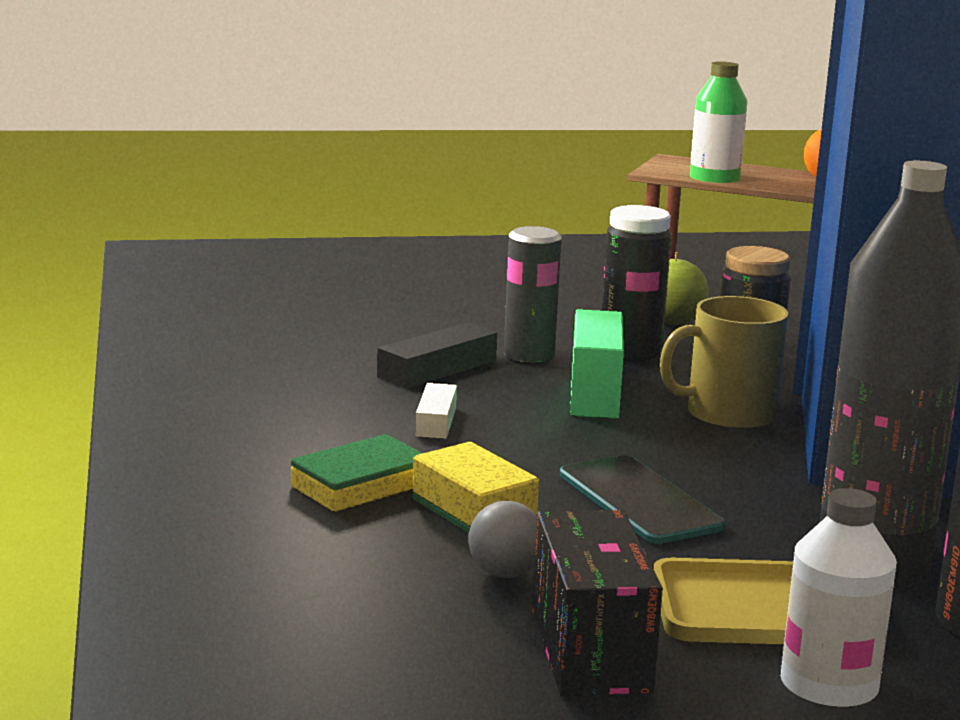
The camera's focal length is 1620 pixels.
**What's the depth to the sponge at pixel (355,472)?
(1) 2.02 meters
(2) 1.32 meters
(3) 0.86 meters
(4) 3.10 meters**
2

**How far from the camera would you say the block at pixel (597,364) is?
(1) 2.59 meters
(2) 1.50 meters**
2

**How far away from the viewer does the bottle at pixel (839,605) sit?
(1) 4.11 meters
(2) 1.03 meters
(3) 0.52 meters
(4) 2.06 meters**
2

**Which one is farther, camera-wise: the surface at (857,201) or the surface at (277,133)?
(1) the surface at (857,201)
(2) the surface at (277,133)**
2

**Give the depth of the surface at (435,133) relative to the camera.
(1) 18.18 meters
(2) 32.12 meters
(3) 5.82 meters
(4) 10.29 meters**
3

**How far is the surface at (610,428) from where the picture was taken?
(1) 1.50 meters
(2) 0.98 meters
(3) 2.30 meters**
1

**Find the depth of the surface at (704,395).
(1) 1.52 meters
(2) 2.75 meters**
1

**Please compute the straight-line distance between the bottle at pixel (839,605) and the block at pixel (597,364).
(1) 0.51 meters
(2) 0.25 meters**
1

